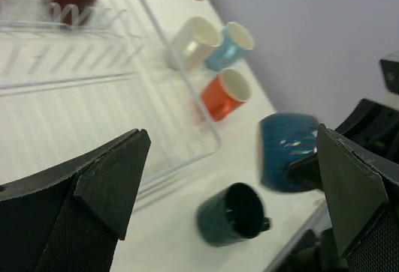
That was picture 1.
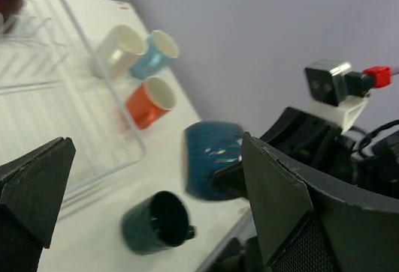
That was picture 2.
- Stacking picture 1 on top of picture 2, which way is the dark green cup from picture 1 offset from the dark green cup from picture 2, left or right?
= right
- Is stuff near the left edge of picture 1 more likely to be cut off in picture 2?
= yes
